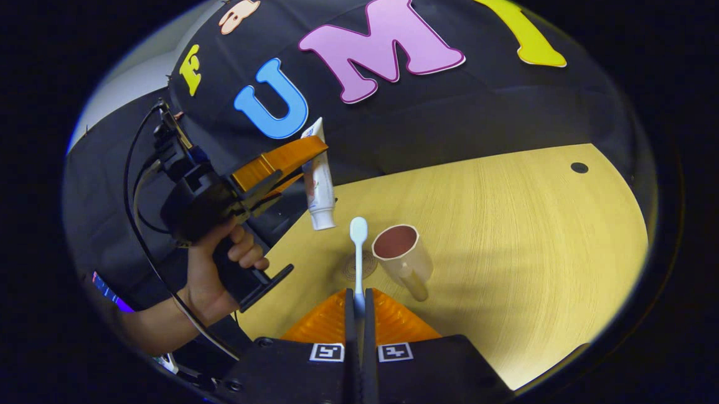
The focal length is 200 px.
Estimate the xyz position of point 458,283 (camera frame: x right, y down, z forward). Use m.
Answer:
(0.155, 0.143, 0.262)

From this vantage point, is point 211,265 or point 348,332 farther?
point 211,265

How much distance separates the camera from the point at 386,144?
23.05 inches

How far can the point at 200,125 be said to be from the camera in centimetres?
75.3

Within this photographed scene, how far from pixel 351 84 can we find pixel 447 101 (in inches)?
9.96

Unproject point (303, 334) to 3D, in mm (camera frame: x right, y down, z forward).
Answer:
(-26, 72, 74)

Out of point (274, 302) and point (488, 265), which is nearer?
point (488, 265)

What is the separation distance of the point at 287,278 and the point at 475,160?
66.0 centimetres

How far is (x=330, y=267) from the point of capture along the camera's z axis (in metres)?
0.46

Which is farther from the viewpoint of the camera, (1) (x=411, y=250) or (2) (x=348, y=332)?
(1) (x=411, y=250)

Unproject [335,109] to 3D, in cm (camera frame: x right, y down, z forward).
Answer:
(-6.8, -31.1, 53.3)

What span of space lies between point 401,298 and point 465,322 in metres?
0.12

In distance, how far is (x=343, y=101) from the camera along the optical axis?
499 mm

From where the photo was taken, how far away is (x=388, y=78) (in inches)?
15.95

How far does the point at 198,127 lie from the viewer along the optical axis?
0.77 metres

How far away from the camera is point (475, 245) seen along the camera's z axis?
30.3 cm

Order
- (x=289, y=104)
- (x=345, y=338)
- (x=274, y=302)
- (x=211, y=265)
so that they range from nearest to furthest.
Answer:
(x=345, y=338) → (x=211, y=265) → (x=274, y=302) → (x=289, y=104)

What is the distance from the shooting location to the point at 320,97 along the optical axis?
0.51 m

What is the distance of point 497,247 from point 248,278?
0.36 metres

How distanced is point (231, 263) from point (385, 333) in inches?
7.04

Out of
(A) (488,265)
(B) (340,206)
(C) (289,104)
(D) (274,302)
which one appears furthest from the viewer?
(B) (340,206)

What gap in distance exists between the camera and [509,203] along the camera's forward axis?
328 mm

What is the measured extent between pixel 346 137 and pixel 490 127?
0.43 meters
